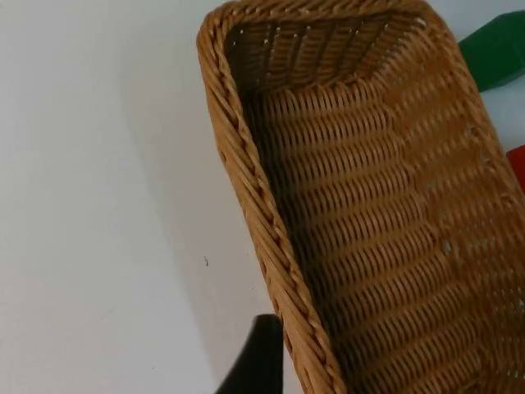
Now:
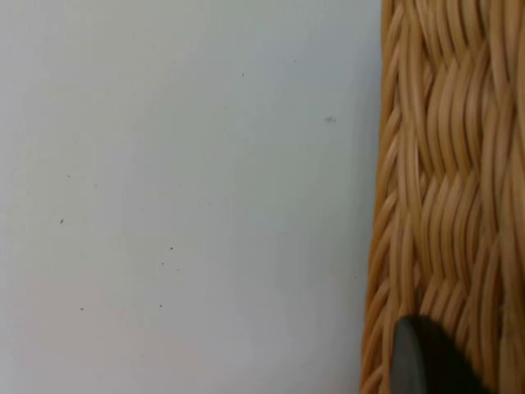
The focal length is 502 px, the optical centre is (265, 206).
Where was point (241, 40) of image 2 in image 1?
[113, 369]
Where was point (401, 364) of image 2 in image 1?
on the gripper
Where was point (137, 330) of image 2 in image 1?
out of view
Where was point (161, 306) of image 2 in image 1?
out of view
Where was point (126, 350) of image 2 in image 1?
out of view
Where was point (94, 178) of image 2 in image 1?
out of view
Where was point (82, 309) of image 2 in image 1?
out of view
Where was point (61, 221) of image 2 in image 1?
out of view
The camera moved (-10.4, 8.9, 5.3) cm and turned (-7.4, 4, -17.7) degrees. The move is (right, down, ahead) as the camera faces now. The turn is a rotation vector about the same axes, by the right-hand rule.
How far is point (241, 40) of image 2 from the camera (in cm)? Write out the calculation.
Same point in image 1: (113, 369)
Lens distortion: small
Without the rotation = (113, 369) rotated by (7.4, -4, 17.7) degrees = (46, 246)
Disparity in y = 246 − 40 = 206 px
Pixels from centre = 246 − 206 = 40 px
Depth = (focal length × move down − pixels from centre × move ahead) ÷ disparity = (502 × 8.9 − 40 × 5.3) ÷ 206 = (4467.8 − 212) ÷ 206 = 4255.8 ÷ 206 = 20.7 cm
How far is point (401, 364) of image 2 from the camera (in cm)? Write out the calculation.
Same point in image 1: it moves with the camera, so can't triangulate
Depth by eye ≈ 11.1 cm
